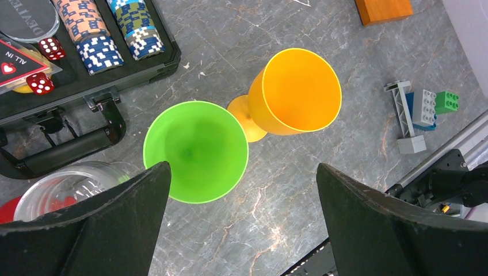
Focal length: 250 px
Hey, quick one: is the orange cup @ [290, 106] or the black case @ [82, 88] farther from the gripper's fingertips? Answer: black case
Can you tell me if the black case @ [82, 88] is right or left of the green cup @ [195, 137] in this shot? Answer: left
Which way in the image, up or down, should the robot move the black case @ [82, 88] to put it at the green cup @ [195, 137]? Answer: down
Quick check: if the gripper pushes 0.051 m straight ahead, do the fingertips go beyond the green cup @ [195, 137]? True or false? Answer: false
